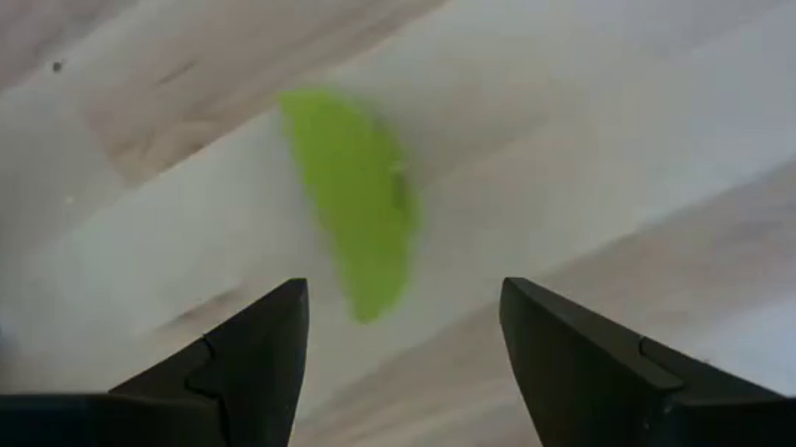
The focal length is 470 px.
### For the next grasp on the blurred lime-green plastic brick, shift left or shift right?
left

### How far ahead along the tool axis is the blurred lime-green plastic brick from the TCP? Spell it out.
forty-five millimetres

